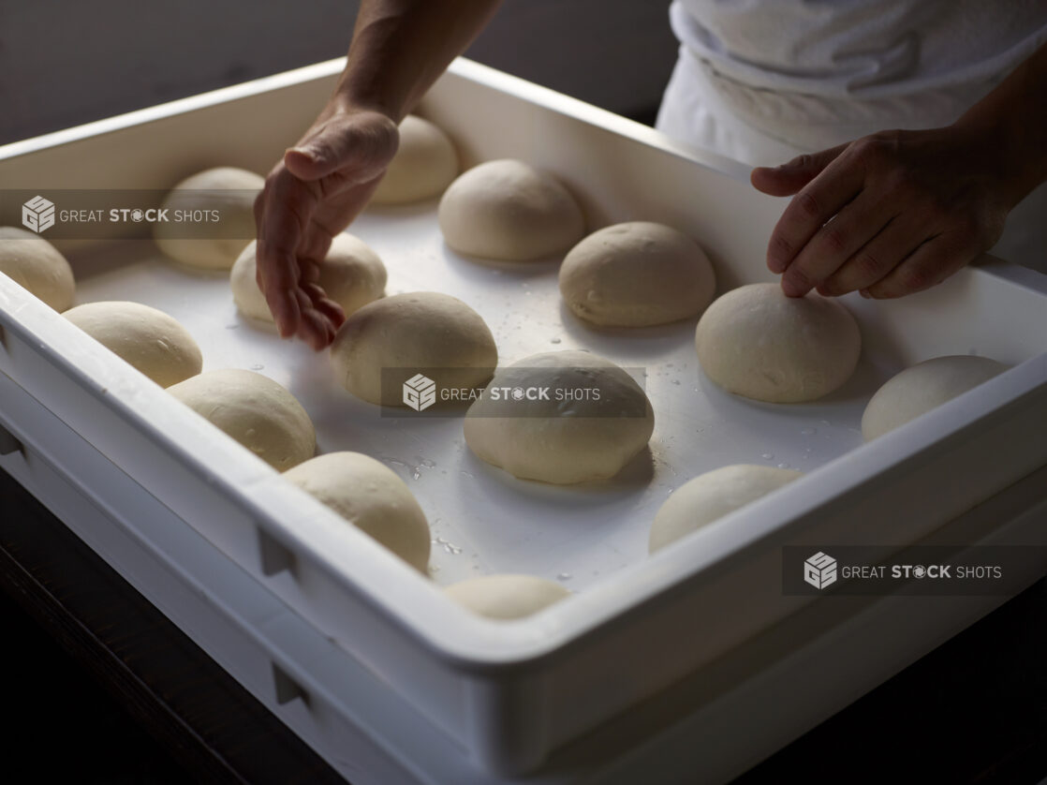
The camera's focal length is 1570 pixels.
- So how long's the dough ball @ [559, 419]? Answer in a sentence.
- It comes to about 11.5cm.
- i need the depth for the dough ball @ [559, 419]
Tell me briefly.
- Close to 94.9cm.
